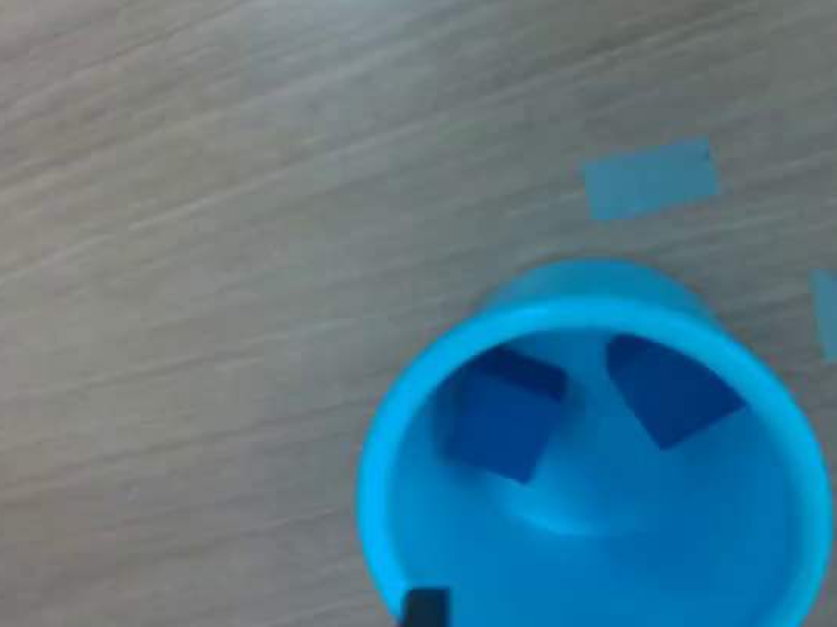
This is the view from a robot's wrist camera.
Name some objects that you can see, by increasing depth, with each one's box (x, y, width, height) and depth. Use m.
1. dark blue cube: [607, 335, 137, 114], 0.243 m
2. dark blue cube: [446, 346, 121, 137], 0.244 m
3. blue tape piece: [582, 137, 139, 84], 0.254 m

